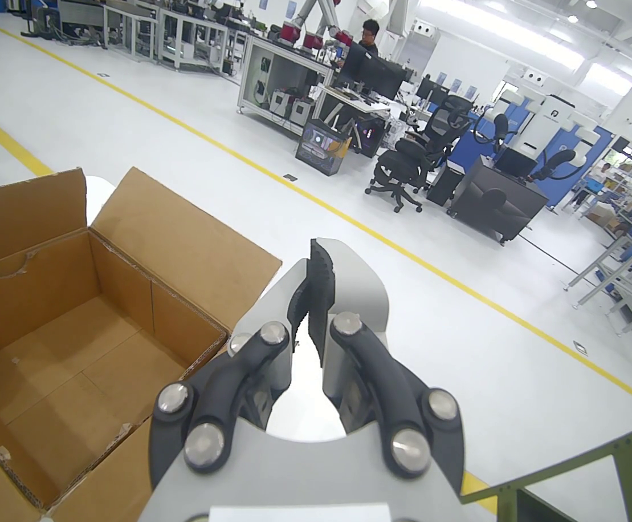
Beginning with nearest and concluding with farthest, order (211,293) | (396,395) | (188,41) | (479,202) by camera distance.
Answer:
(396,395) < (211,293) < (479,202) < (188,41)

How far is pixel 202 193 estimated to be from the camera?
192.1 cm

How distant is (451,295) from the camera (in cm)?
204.0

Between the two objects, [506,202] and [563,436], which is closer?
[563,436]

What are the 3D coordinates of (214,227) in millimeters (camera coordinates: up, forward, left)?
(46, 391, 150)

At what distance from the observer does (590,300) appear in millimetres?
2861

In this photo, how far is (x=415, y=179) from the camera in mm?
2823

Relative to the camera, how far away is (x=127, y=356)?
1.454 feet

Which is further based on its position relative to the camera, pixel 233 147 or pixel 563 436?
pixel 233 147

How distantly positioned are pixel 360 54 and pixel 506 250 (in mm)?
2640

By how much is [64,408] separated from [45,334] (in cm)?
13.8

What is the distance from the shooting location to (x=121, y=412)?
15.14 inches

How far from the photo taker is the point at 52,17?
11.233ft

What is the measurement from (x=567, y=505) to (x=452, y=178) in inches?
121.38

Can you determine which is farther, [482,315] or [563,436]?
[482,315]

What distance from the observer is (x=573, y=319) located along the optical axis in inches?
95.49

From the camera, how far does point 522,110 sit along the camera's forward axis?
3066 mm

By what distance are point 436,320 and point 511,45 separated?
652.6 cm

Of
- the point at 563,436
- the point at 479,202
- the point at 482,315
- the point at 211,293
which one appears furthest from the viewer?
the point at 479,202

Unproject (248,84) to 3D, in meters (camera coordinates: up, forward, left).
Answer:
(2.219, 3.395, 0.886)

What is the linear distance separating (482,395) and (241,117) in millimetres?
3715

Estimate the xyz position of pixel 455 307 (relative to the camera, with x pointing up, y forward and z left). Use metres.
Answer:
(-0.339, 1.952, -0.984)

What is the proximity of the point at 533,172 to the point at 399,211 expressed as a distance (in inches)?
74.05
